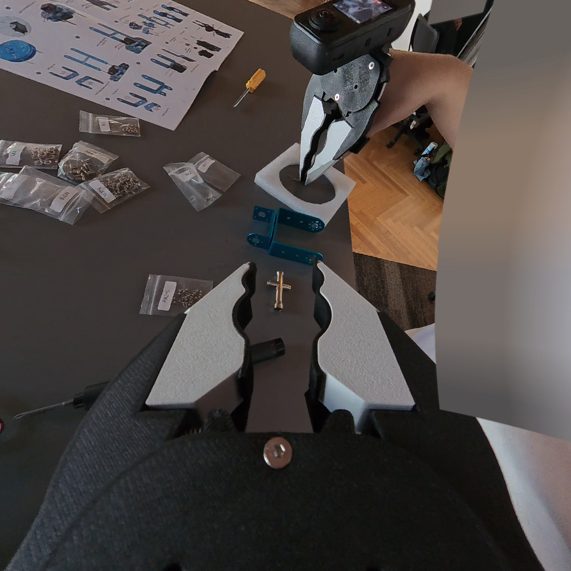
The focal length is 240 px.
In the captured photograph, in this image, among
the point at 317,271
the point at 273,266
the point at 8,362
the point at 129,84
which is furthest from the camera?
the point at 129,84

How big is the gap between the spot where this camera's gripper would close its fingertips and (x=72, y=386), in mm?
186

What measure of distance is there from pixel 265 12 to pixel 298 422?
3.104 feet

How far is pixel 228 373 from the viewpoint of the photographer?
71 mm

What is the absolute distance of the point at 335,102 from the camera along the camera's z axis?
29.3 centimetres

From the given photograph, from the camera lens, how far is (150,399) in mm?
64

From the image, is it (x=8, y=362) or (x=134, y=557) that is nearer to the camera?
(x=134, y=557)

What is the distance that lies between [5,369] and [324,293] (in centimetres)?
23.8

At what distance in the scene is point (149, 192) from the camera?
0.279 m

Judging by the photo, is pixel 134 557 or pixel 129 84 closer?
pixel 134 557

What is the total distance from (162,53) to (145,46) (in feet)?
0.087

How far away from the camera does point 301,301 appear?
269 millimetres

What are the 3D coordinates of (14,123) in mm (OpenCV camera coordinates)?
(-306, -183, 270)

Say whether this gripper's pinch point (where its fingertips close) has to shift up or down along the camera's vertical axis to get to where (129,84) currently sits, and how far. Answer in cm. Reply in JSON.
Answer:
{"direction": "up", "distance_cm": 28.1}

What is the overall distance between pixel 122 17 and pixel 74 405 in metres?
0.638

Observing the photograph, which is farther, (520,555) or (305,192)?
(305,192)

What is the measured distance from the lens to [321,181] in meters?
0.376

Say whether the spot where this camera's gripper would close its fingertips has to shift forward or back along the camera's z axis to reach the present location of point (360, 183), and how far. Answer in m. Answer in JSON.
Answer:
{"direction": "forward", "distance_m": 2.147}

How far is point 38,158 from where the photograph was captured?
0.845 ft

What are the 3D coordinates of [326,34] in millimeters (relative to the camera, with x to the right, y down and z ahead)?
(31, -192, 183)

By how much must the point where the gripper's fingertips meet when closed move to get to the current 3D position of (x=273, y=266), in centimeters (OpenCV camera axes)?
(-1.4, -0.7, 12.7)

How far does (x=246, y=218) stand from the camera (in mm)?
302

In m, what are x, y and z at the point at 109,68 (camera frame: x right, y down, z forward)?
(-0.259, -0.319, 0.352)

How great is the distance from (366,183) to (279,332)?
2461 millimetres

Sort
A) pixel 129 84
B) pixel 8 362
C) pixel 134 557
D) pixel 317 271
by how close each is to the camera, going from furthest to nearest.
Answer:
pixel 129 84 > pixel 8 362 > pixel 317 271 > pixel 134 557

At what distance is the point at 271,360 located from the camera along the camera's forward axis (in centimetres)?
23.0

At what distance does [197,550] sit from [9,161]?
381 millimetres
